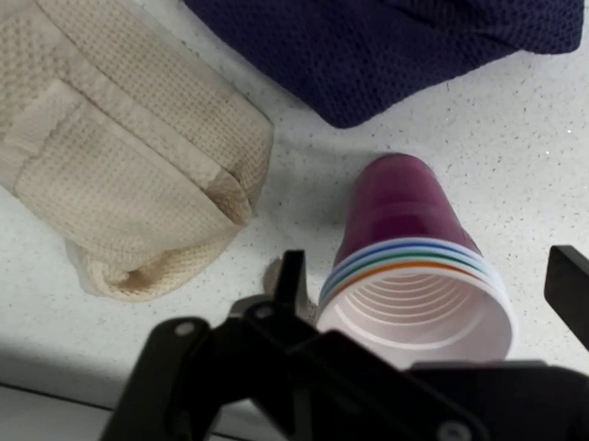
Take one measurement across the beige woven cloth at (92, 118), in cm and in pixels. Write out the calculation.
True span: about 12.9 cm
Opposite edges: (6, 188), (183, 47)
Span in pixels = sqrt((183 - 6)^2 + (188 - 47)^2) = 226 px
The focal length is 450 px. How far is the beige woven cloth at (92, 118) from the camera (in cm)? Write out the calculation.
Distance = focal length * true span / span in pixels = 450 * 12.9 / 226 = 25.7 cm
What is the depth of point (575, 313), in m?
0.14
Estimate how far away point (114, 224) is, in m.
0.28
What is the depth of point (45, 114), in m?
0.25
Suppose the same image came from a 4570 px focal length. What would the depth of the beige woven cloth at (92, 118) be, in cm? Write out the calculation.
Distance = focal length * true span / span in pixels = 4570 * 12.9 / 226 = 260.9 cm
